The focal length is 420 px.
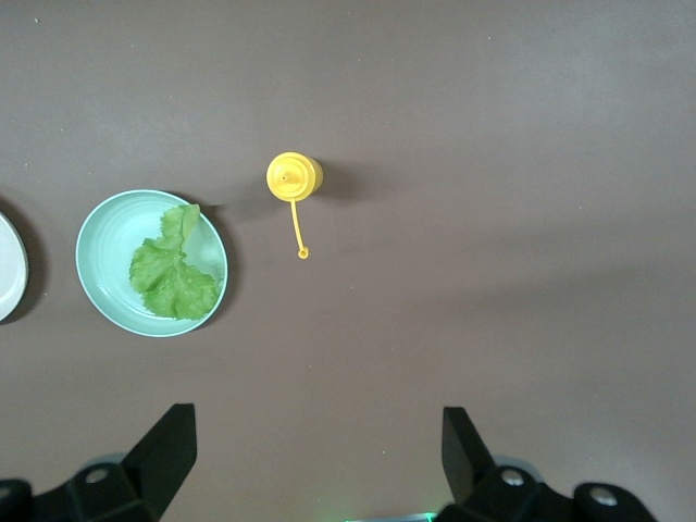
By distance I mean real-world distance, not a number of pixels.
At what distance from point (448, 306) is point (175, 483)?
1.609 ft

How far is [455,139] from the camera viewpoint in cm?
53.5

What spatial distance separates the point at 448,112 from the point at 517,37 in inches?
4.66

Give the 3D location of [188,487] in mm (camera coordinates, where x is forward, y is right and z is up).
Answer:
(654, -254, -353)

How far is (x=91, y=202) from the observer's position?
55.5cm

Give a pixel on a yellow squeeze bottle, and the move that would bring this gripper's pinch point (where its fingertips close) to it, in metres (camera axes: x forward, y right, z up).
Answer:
[294, 176], offset (0.235, -0.043, 0.141)

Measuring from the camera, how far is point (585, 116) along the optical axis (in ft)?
1.733

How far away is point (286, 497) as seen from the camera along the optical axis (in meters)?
0.657

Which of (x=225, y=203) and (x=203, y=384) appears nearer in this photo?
(x=225, y=203)

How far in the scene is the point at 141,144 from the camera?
0.538m

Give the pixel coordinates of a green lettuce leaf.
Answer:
(170, 272)

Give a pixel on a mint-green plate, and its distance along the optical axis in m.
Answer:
[103, 234], 0.555 m

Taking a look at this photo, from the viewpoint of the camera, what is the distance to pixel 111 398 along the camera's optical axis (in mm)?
620

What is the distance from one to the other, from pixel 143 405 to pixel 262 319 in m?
0.230

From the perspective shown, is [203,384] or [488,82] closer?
[488,82]

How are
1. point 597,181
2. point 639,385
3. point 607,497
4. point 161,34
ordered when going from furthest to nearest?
1. point 639,385
2. point 597,181
3. point 161,34
4. point 607,497

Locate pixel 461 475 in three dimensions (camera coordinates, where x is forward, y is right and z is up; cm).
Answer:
(12.2, 3.2, -6.2)

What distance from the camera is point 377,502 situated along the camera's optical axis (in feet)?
2.160

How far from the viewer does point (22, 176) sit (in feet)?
1.795

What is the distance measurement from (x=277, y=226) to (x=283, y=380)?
22.4 centimetres
